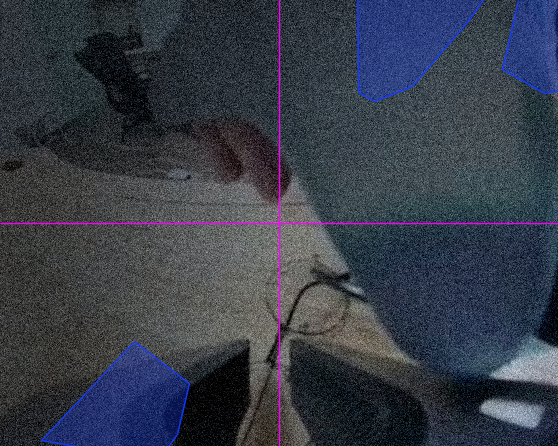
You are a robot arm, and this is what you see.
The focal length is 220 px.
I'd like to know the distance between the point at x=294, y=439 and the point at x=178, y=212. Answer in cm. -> 18.5 centimeters
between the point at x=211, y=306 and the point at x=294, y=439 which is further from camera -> the point at x=211, y=306
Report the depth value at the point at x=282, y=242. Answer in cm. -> 17.2 centimeters
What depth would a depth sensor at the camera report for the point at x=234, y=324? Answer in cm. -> 12.7 centimeters
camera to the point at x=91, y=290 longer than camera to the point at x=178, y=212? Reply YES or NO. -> NO
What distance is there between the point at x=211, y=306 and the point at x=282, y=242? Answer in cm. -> 7.1 centimeters
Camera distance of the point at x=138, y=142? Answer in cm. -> 183.3 centimeters
